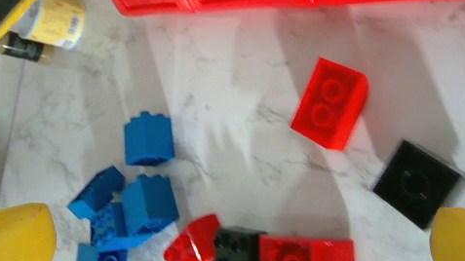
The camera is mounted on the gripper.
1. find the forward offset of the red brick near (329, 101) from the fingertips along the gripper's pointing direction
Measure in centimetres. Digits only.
13.2
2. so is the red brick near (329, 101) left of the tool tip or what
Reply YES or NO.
NO
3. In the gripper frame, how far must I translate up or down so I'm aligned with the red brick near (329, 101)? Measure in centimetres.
down 3.6
